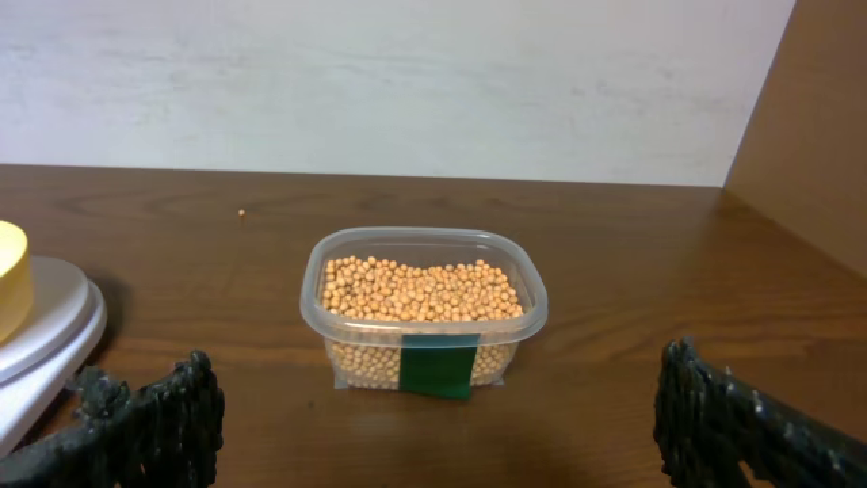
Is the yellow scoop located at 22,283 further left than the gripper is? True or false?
True
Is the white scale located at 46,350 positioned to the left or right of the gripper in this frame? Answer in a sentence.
In the photo, the white scale located at 46,350 is found to the left of the gripper.
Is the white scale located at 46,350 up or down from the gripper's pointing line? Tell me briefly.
Move down.
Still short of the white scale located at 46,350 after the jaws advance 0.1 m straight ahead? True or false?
True
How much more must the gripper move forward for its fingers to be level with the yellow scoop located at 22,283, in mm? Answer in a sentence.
The forward offset of the yellow scoop located at 22,283 from the gripper's fingertips along the gripper's axis is 156 mm.
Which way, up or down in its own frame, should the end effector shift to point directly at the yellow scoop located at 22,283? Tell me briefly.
It's down.
